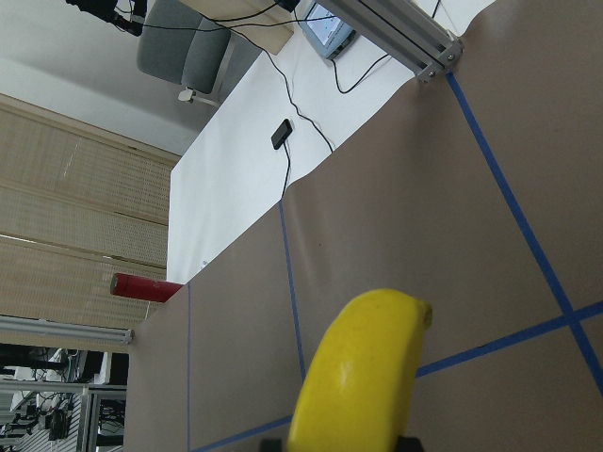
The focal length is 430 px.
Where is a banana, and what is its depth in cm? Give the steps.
Position in the image: (352, 407)
Opposite edges: (312, 364), (412, 387)
Span in the image = √((412 − 312)² + (387 − 364)²) = 103 px
True span ≈ 3.7 cm
Depth = focal length × true span ÷ span in the image = 430 × 3.7 ÷ 103 = 15.4 cm
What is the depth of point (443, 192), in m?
0.559
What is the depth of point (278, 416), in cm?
70.6
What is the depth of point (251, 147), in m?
1.253
